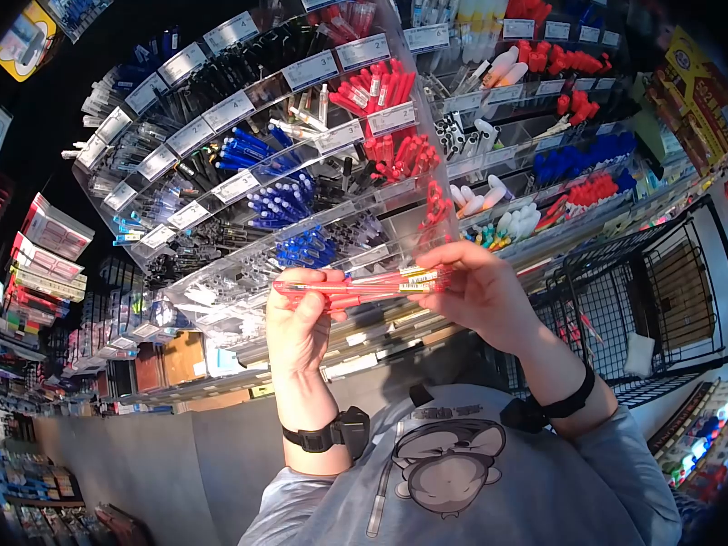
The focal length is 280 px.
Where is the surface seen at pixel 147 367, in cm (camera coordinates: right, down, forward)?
(-91.9, 39.9, 87.6)

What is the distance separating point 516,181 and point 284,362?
54.0cm

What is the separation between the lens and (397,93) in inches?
12.16

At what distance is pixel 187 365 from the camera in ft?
2.948

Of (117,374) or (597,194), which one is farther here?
(117,374)

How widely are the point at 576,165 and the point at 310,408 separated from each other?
1.902ft

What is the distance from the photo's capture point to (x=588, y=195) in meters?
0.441

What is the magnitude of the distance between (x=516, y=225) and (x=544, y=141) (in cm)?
16.7

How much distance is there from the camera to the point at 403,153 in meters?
0.365

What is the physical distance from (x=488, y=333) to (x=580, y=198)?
0.478 metres

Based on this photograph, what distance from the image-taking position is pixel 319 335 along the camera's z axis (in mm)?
289

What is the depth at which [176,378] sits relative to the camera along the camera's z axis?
88.3 cm

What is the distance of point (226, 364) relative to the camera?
840 millimetres

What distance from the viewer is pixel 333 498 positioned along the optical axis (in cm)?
22.9

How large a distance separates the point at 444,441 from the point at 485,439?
5.6 centimetres

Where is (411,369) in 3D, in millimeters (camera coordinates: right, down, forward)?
(245, 491, 1361)

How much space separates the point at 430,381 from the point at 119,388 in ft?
5.600

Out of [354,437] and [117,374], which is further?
[117,374]

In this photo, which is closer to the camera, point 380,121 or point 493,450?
point 493,450

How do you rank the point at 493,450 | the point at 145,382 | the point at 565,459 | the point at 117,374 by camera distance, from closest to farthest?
the point at 565,459
the point at 493,450
the point at 145,382
the point at 117,374

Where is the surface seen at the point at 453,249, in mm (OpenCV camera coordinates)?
(74, -20, 223)

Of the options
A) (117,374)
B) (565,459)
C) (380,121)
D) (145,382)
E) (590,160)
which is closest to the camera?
(565,459)

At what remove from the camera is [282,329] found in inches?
10.03
